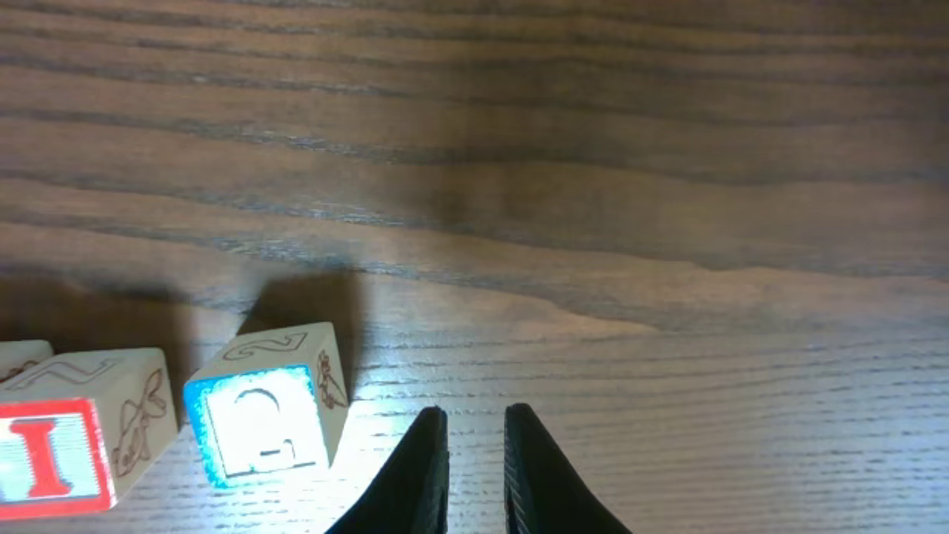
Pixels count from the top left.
> Can you confirm the block at [264, 395] lies to the right of the end effector?
No.
> how far do the fingers have to go forward to get to the block at [264, 395]
0.017 m.
> Check whether the cube at [24, 358] sits less than 0.3 m away from the jaw tips.
Yes.
